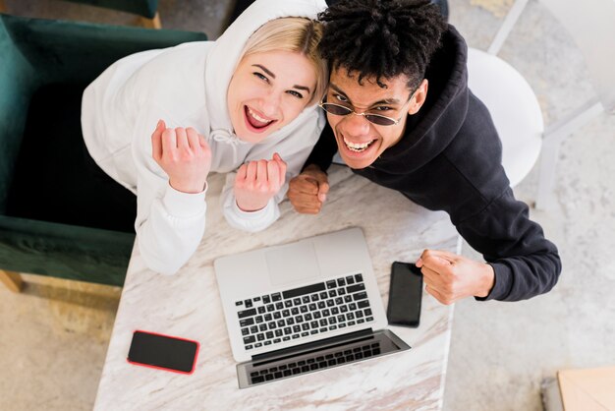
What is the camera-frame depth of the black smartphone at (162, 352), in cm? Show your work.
Edges: (129, 345), (197, 358)
Actual size across the view ≈ 16.0 cm
Size in pixels = √((197 - 129)² + (358 - 345)²) = 69 px
Focal length ≈ 580 px
Distance from the camera = focal length × actual size / size in pixels = 580 × 16.0 / 69 = 134.5 cm
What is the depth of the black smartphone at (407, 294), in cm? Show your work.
Edges: (409, 262), (403, 327)
Actual size across the view ≈ 15.8 cm
Size in pixels = √((409 - 403)² + (327 - 262)²) = 65 px
Distance from the camera = focal length × actual size / size in pixels = 580 × 15.8 / 65 = 141.0 cm
